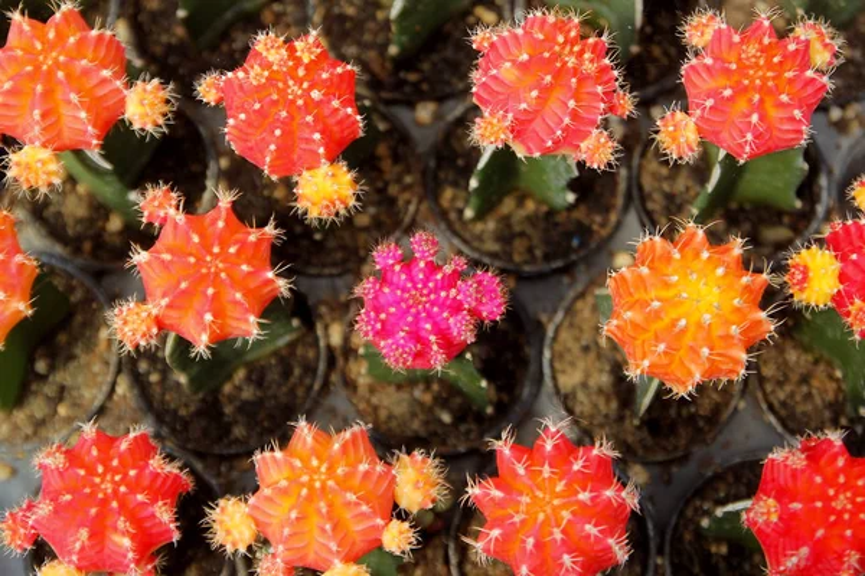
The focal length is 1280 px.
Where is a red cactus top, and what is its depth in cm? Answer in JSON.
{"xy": [544, 85], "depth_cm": 33.3}
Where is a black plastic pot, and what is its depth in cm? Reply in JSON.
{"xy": [500, 262], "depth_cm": 40.0}
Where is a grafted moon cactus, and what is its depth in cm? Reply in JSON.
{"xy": [293, 118], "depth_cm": 33.9}
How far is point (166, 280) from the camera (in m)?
0.336
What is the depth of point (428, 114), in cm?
41.9
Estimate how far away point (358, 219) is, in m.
0.405
